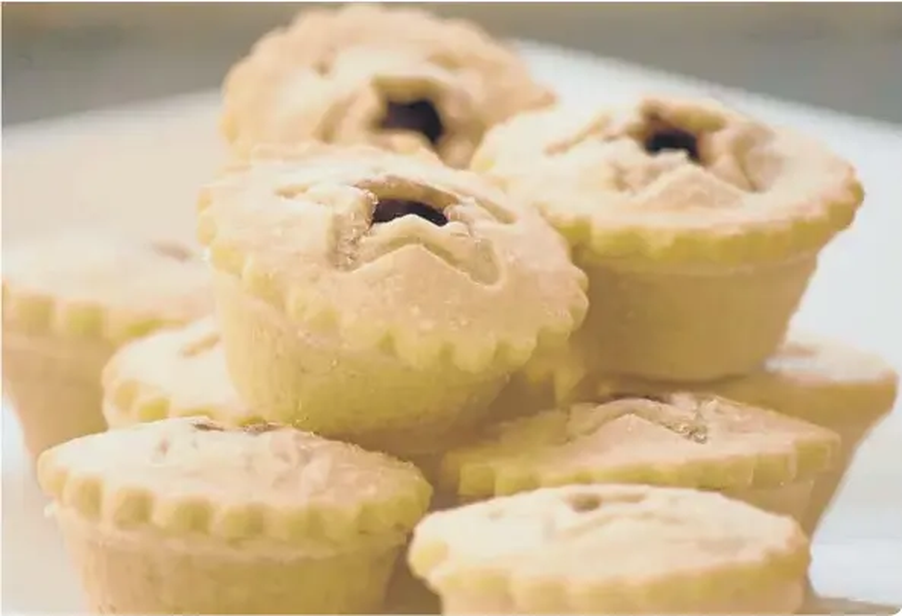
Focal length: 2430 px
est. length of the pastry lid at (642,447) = 0.066 meters.
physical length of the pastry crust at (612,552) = 0.057 meters.
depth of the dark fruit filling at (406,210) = 0.423 meters.
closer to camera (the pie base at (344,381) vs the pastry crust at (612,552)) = The pastry crust.
